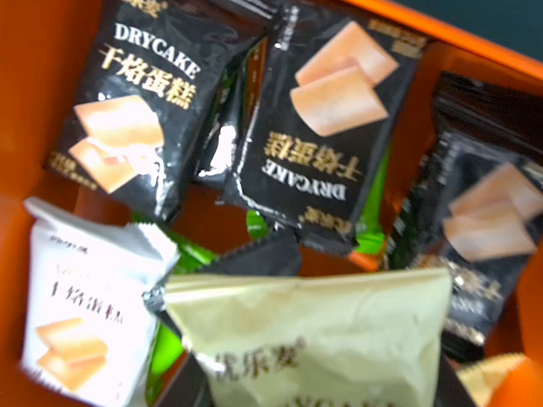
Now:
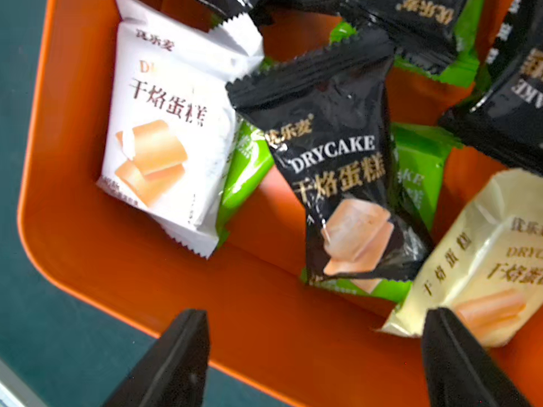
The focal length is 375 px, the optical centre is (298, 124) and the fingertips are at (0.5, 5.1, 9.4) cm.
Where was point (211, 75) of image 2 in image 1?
[127, 277]
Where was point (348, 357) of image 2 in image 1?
out of view
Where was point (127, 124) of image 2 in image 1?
[45, 319]
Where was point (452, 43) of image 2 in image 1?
[351, 241]
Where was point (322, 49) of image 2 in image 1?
[234, 250]
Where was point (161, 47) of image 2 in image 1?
[77, 250]
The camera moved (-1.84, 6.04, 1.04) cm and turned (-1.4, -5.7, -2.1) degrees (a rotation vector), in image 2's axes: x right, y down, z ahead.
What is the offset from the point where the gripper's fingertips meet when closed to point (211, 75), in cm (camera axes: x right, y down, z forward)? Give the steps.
In image 1: (127, 277)
Lens distortion: small
Corrected for the turn = (127, 277) rotated by (1.4, 5.7, 2.1) degrees = (167, 255)
Parallax in y = 255 - 75 = 180 px
Pixels from centre = 255 - 124 = 131 px
Depth = (focal length * move down - pixels from centre * move ahead) / parallax = (375 * 6.04 - 131 * 1.04) / 180 = (2265 - 136.24) / 180 = 2128.76 / 180 = 11.8 cm
Right of the camera = (x - centre x) * depth / focal length = (211 - 298) * 11.8 / 375 = -2.7 cm
Down from the camera = (y - centre y) * depth / focal length = (75 - 124) * 11.8 / 375 = -1.5 cm
Offset = (right, down, depth) - fingertips = (-2.7, -1.5, 11.8) - (0.5, 5.1, 9.4) = (-3.2, -6.6, 2.4) cm
Between the fingers? no
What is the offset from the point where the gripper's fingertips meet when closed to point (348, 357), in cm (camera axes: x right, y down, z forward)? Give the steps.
In image 1: out of view, so can't triangulate
Estimated depth: about 14.7 cm
Right of the camera: about 1.9 cm
Down from the camera: about 8.5 cm
Offset = (right, down, depth) - fingertips = (1.9, 8.5, 14.7) - (0.5, 5.1, 9.4) = (1.4, 3.4, 5.3) cm
Between the fingers? no
